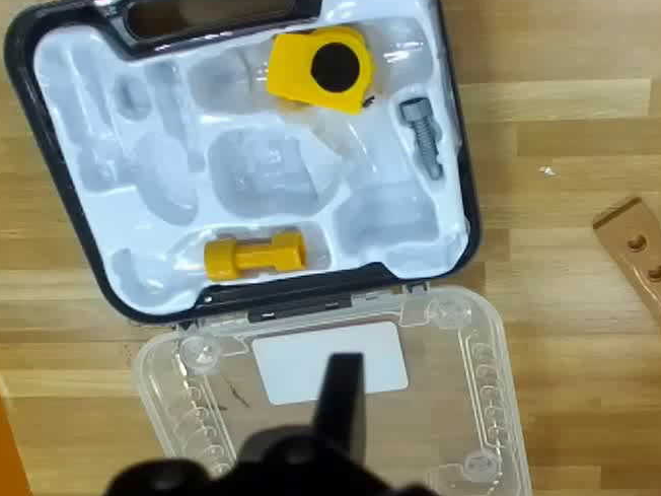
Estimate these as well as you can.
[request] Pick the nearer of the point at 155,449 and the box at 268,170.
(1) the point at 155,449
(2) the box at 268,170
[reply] 2
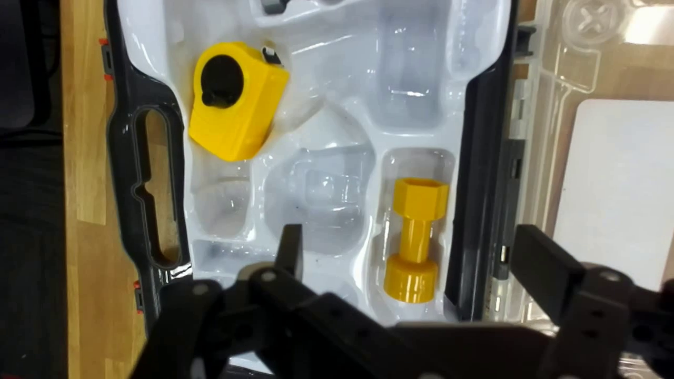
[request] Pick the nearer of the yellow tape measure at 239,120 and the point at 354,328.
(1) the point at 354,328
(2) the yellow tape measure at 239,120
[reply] 1
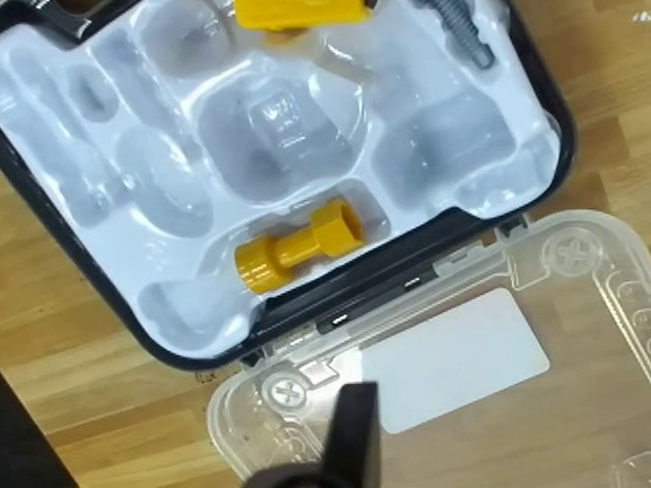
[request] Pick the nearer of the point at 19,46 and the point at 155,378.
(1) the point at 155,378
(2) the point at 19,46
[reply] 2
